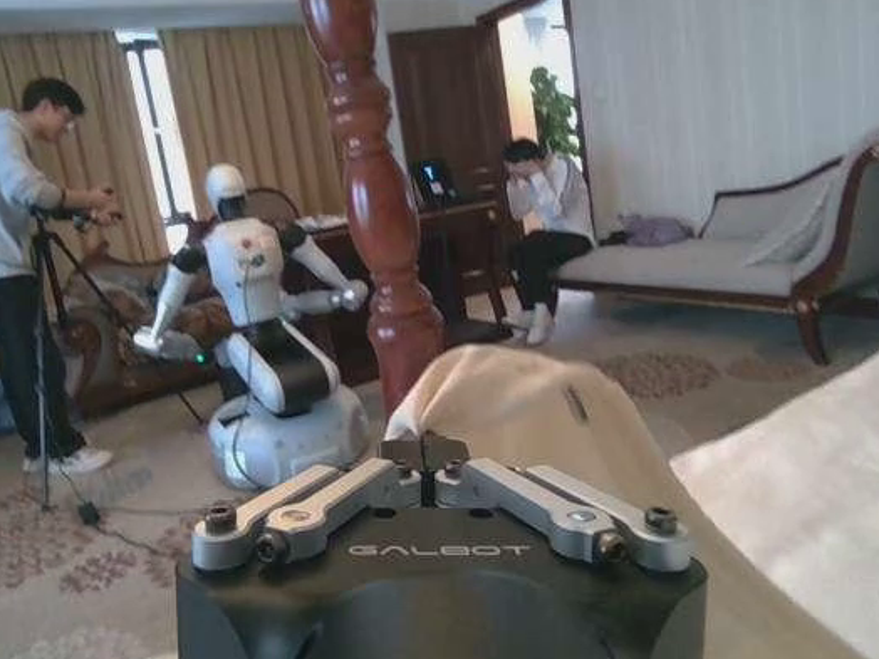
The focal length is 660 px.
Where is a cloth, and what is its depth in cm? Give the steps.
Position in the image: (7, 185)
Edges: (2, 277), (21, 125)
Span in pixels = √((21 - 2)² + (277 - 125)²) = 153 px
Real span ≈ 60.1 cm
Distance = focal length × real span / span in pixels = 660 × 60.1 / 153 = 259.3 cm
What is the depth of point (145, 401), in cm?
354.1
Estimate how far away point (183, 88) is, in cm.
471.0
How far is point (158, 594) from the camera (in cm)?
174.4
